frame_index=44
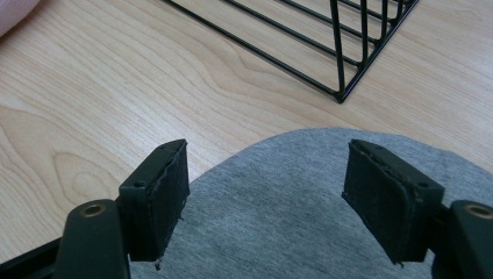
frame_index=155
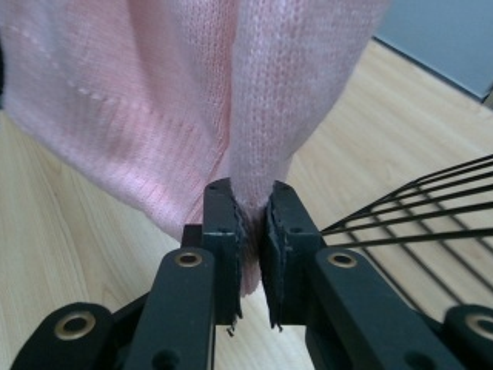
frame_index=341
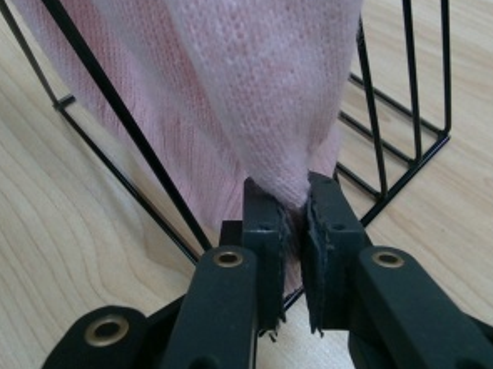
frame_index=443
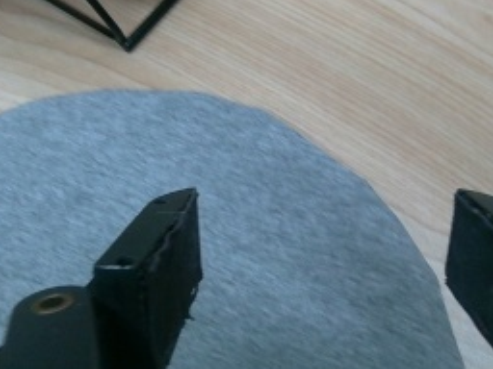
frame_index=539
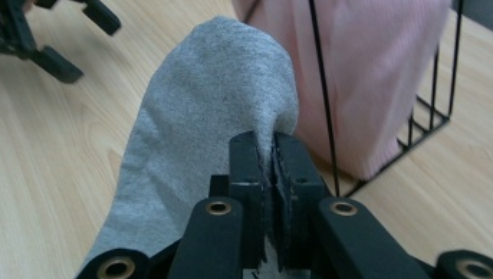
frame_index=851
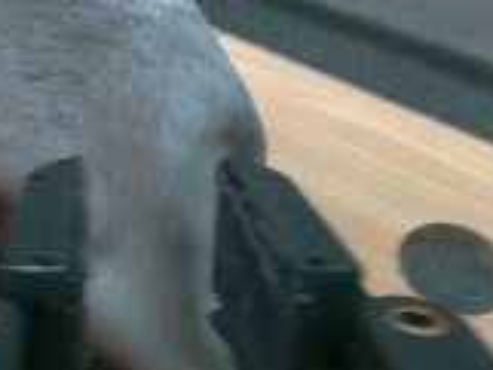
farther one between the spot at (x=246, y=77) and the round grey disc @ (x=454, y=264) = spot at (x=246, y=77)
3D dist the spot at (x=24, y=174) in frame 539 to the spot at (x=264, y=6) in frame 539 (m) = 0.258
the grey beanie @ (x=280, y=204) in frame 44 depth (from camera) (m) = 0.126
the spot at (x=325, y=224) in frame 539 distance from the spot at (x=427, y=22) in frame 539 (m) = 0.143
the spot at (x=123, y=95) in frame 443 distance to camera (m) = 0.171
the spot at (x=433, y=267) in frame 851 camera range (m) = 0.340
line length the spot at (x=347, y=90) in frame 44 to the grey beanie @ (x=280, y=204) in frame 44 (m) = 0.090
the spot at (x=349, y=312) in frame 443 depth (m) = 0.132
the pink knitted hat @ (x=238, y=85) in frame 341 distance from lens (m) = 0.074
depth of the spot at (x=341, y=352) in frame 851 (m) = 0.080
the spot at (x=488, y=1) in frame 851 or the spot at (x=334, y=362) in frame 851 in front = spot at (x=334, y=362) in frame 851
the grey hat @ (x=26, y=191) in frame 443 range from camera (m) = 0.162
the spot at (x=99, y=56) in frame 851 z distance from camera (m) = 0.129
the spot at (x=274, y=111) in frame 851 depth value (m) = 0.389
